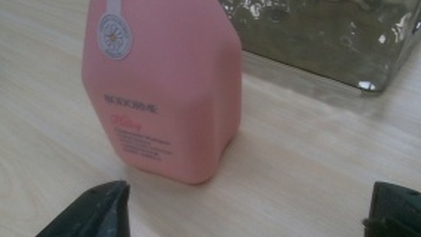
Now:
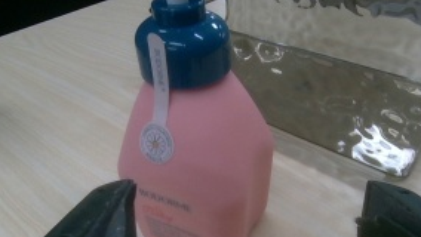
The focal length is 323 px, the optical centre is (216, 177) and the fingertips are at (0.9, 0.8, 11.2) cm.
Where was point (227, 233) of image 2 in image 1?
[196, 137]
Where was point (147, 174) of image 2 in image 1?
[109, 74]
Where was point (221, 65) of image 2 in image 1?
out of view
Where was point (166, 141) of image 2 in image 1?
[123, 32]
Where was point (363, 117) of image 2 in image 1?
[336, 30]
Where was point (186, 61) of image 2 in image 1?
out of view
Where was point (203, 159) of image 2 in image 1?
[163, 50]
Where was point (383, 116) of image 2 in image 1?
[354, 26]
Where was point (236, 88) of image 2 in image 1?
out of view
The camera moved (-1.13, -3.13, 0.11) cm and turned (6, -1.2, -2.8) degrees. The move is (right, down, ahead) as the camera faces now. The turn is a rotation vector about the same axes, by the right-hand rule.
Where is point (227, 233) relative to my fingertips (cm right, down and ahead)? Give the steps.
In image 1: (196, 137)
Lens distortion: small
With the camera's turn undone = (196, 137) rotated by (-6, 1.2, 2.8) degrees = (204, 170)
Shift in y = 170 - 233 = -63 px
Pixels from centre = 170 - 177 = -7 px
Depth = (focal length * move down - pixels from centre * move ahead) / shift = (323 * (-3.13) - (-7) * 0.11) / (-63) = (-1010.99 - (-0.77)) / (-63) = -1010.22 / (-63) = 16.0 cm
Right of the camera = (x - centre x) * depth / focal length = (227 - 216) * 16.0 / 323 = 0.5 cm
Down from the camera = (y - centre y) * depth / focal length = (233 - 177) * 16.0 / 323 = 2.8 cm
Offset = (right, down, depth) - fingertips = (0.5, 2.8, 16.0) - (0.9, 0.8, 11.2) = (-0.4, 2.0, 4.8) cm
Would closing now pinch that exact spot? no
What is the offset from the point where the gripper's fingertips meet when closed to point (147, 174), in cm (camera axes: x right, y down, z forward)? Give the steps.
In image 1: (109, 74)
Lens distortion: small
With the camera's turn undone = (109, 74) rotated by (-6, 1.2, 2.8) degrees = (123, 106)
Shift in y = 106 - 174 = -68 px
Pixels from centre = 106 - 177 = -71 px
Depth = (focal length * move down - pixels from centre * move ahead) / shift = (323 * (-3.13) - (-71) * 0.11) / (-68) = (-1010.99 - (-7.81)) / (-68) = -1003.18 / (-68) = 14.8 cm
Right of the camera = (x - centre x) * depth / focal length = (147 - 216) * 14.8 / 323 = -3.2 cm
Down from the camera = (y - centre y) * depth / focal length = (174 - 177) * 14.8 / 323 = -0.1 cm
Offset = (right, down, depth) - fingertips = (-3.2, -0.1, 14.8) - (0.9, 0.8, 11.2) = (-4.1, -0.9, 3.6) cm
Would closing now pinch that exact spot? no
